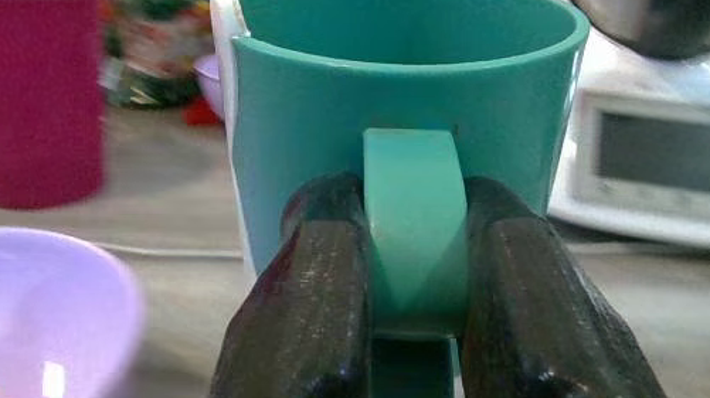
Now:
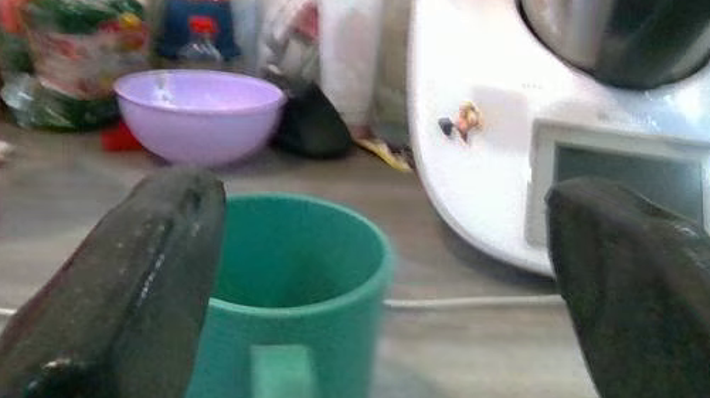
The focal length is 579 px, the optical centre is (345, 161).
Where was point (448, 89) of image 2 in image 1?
hidden
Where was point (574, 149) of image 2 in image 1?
[617, 116]
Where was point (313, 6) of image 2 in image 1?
out of view
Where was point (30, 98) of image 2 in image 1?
[118, 79]
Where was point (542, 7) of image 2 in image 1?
out of view
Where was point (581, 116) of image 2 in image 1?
[624, 86]
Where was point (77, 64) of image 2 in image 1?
[160, 47]
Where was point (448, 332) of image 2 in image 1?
hidden
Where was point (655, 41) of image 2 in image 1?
[692, 15]
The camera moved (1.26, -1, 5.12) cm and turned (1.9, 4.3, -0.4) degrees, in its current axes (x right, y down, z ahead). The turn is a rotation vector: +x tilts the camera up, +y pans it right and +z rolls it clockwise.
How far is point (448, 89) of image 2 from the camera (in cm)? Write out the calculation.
Match in image 1: hidden, so can't triangulate
Estimated depth ≈ 39.6 cm
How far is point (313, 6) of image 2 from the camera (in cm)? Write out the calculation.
Match in image 1: out of view, so can't triangulate
Estimated depth ≈ 57.1 cm
